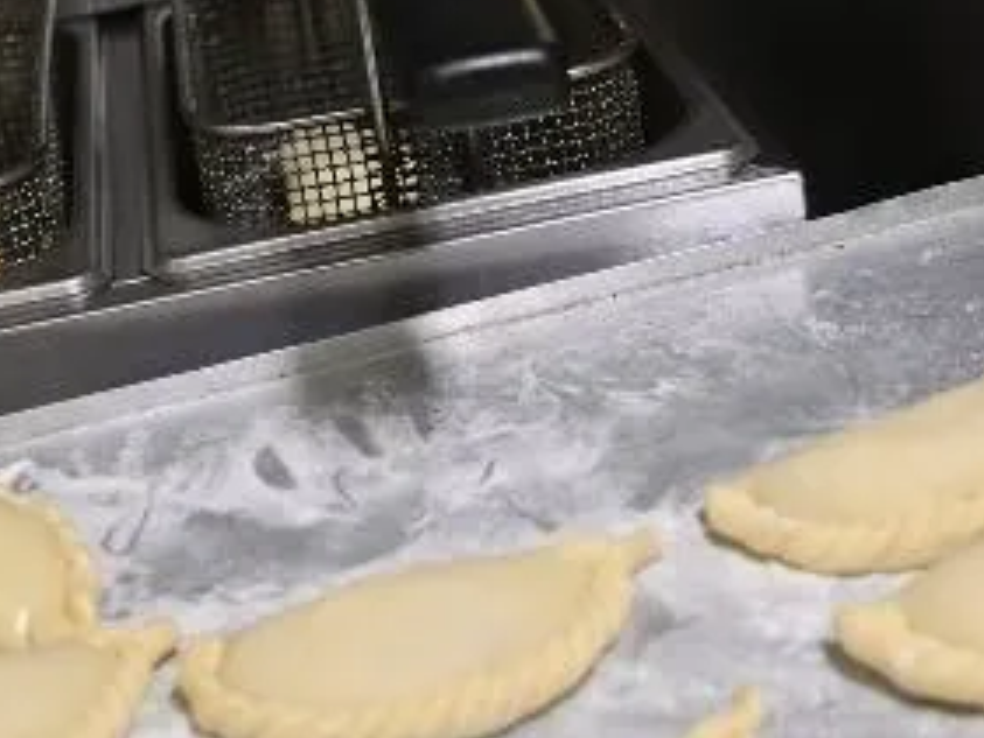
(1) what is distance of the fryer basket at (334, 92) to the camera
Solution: 126.2 cm
